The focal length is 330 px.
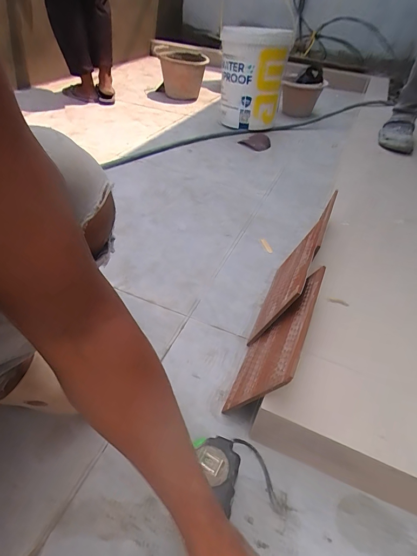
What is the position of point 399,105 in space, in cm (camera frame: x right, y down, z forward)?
(74.4, -67.0, 128.4)

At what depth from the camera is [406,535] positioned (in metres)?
0.43

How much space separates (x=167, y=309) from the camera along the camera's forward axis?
0.69 m

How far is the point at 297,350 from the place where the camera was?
456 millimetres

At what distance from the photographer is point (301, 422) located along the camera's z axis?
43.9 centimetres

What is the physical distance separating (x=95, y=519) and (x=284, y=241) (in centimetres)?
73.5

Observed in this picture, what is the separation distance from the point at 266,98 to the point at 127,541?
1.46 metres

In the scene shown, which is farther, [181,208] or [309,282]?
[181,208]

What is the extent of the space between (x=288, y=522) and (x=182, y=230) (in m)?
0.68

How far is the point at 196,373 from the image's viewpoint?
0.59m

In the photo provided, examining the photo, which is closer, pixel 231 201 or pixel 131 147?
pixel 231 201

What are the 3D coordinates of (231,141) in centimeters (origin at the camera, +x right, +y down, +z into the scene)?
(9.6, -57.2, 138.5)

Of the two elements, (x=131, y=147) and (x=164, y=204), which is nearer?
(x=164, y=204)

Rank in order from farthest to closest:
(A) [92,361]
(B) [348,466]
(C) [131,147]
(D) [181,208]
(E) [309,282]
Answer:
1. (C) [131,147]
2. (D) [181,208]
3. (E) [309,282]
4. (B) [348,466]
5. (A) [92,361]

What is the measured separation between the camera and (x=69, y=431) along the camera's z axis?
0.50m

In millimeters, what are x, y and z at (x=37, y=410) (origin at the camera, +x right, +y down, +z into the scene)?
(-262, 203, 506)

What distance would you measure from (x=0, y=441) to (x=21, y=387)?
8.1 cm

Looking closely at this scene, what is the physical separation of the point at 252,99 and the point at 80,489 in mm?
1443

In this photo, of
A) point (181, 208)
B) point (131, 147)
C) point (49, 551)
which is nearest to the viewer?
point (49, 551)

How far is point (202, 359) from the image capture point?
0.62 metres

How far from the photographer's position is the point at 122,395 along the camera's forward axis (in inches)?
11.33

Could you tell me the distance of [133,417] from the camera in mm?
291

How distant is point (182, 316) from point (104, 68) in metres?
1.47
